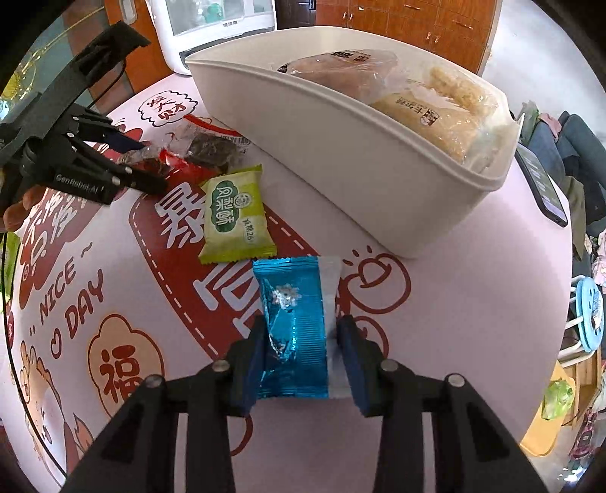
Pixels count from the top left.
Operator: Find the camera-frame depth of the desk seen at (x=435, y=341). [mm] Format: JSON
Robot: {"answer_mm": 121}
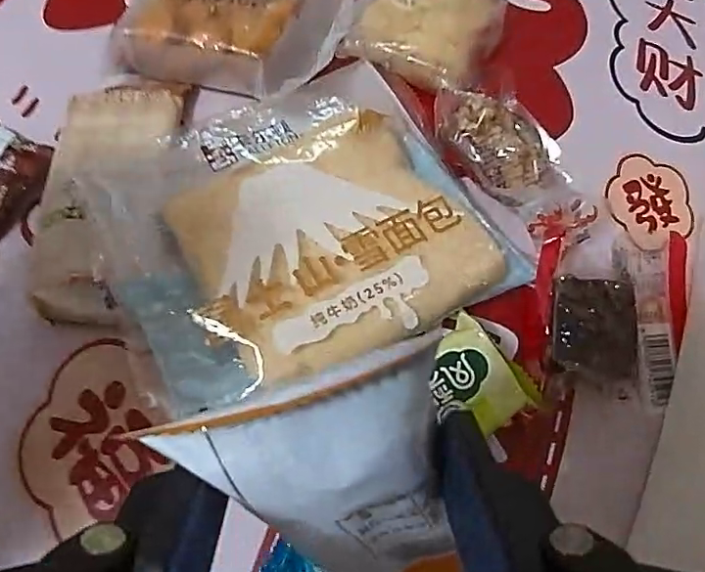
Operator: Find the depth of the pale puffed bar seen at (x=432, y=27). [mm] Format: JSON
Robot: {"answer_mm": 265}
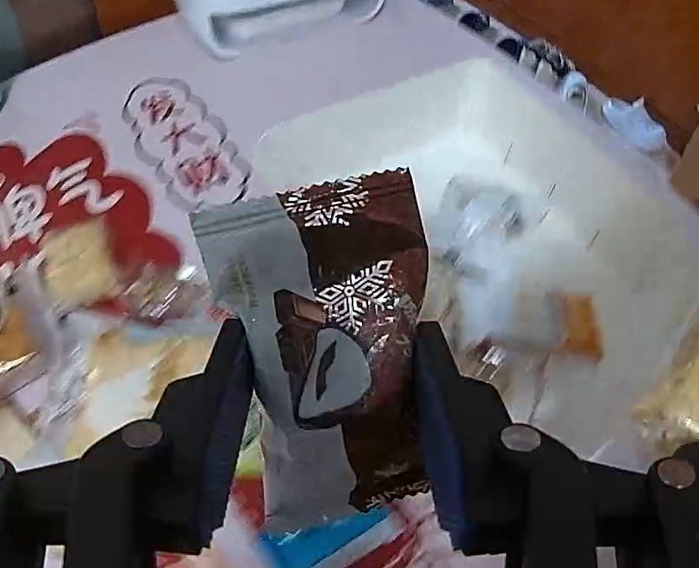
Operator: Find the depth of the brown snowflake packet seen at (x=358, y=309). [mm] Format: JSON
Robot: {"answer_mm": 117}
